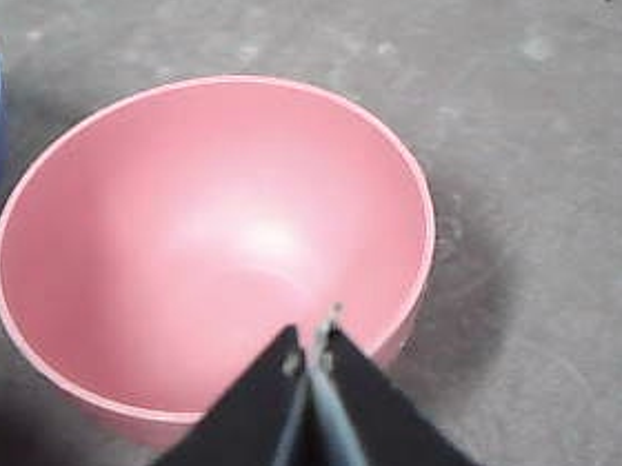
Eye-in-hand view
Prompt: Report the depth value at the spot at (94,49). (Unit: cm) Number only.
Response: 51.4

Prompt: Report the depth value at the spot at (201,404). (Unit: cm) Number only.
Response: 37.6

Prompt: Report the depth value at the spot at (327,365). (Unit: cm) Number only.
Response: 11.6

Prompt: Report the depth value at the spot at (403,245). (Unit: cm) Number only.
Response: 35.5

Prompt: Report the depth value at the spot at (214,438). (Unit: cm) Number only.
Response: 9.8

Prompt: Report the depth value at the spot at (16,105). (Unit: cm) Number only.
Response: 48.9

